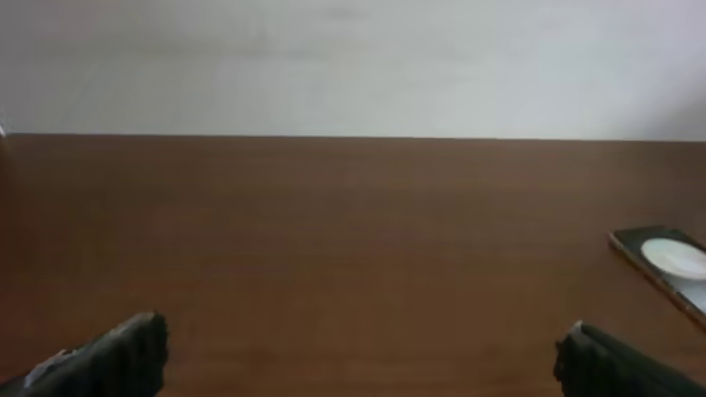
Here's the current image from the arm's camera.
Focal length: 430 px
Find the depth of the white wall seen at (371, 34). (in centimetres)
roughly 54.7 cm
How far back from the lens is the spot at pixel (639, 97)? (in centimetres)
roughly 56.5 cm
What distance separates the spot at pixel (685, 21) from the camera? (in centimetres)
roughly 51.2 cm
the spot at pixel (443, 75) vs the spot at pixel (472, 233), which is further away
the spot at pixel (443, 75)
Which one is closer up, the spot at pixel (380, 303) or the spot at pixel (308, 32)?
the spot at pixel (380, 303)
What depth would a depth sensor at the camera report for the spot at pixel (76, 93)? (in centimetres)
roughly 61.2 cm
